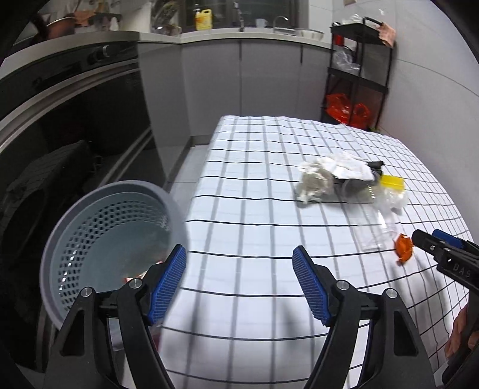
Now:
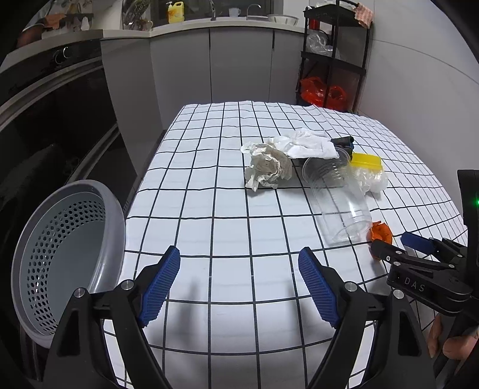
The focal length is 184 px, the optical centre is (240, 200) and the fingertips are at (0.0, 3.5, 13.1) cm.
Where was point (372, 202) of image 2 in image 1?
[395, 217]
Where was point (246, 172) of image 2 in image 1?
[296, 187]
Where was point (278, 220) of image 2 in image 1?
[323, 229]
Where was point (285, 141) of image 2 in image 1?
[330, 162]
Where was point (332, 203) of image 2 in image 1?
[364, 216]
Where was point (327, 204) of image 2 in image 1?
[360, 217]
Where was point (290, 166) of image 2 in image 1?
[332, 183]
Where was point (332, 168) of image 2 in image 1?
[366, 188]
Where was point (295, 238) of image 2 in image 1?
[337, 244]
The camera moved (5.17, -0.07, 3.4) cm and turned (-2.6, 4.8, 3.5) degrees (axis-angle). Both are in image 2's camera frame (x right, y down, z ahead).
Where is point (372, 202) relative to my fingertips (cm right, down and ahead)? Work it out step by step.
Same point in image 1: (395, 217)
Lens distortion: too large to triangulate
Estimated depth ~ 22.0 cm
Right of the camera ~ 19.5 cm
Down from the camera ~ 0.4 cm
From the fingertips = (right, down, depth) - fingertips = (19.5, 0.4, 22.0) - (0.0, 3.5, 13.1) = (19.5, -3.1, 8.9) cm
Between the fingers? no
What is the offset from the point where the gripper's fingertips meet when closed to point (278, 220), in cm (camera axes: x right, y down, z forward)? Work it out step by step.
Same point in image 1: (323, 229)
Lens distortion: too large to triangulate
Estimated depth ~ 20.3 cm
Right of the camera = (x - centre x) * depth / focal length = (278 - 240) * 20.3 / 184 = 4.2 cm
Down from the camera = (y - centre y) * depth / focal length = (220 - 200) * 20.3 / 184 = 2.2 cm
From the fingertips = (right, down, depth) - fingertips = (4.2, 2.2, 20.3) - (0.0, 3.5, 13.1) = (4.2, -1.3, 7.2) cm
Between the fingers? no
